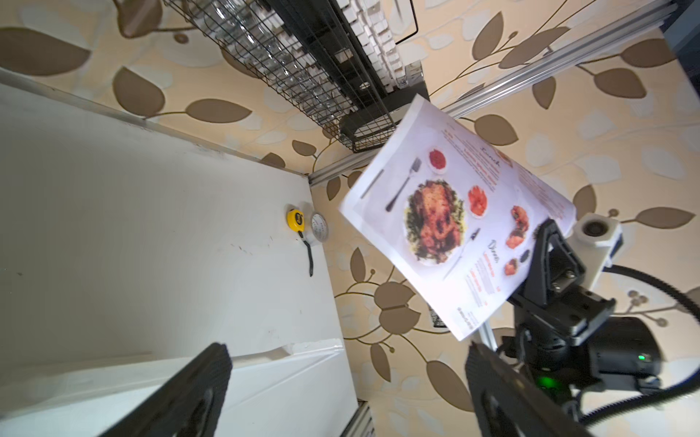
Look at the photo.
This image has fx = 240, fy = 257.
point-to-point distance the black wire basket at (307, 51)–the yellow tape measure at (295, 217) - 20.1 in
